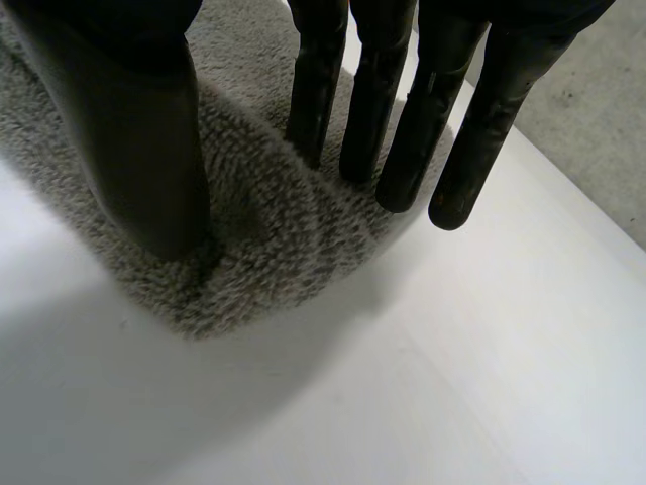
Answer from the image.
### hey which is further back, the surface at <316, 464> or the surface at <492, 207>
the surface at <492, 207>

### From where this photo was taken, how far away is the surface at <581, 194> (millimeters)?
570 millimetres

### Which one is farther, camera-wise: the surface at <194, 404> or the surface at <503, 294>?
the surface at <503, 294>

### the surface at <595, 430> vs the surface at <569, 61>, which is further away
the surface at <569, 61>

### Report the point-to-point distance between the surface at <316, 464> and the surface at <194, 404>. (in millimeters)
42 millimetres

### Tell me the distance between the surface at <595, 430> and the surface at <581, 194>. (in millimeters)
468 millimetres

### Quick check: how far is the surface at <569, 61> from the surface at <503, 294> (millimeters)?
486 millimetres

